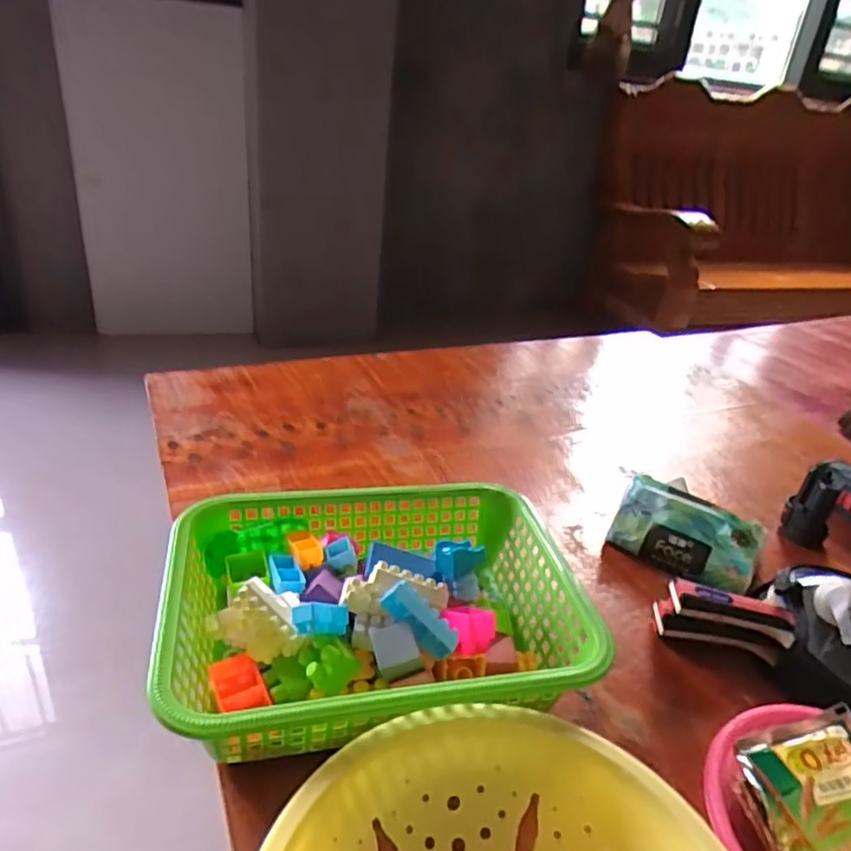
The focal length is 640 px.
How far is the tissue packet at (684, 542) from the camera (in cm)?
63.5
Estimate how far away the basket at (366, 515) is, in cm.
49.2
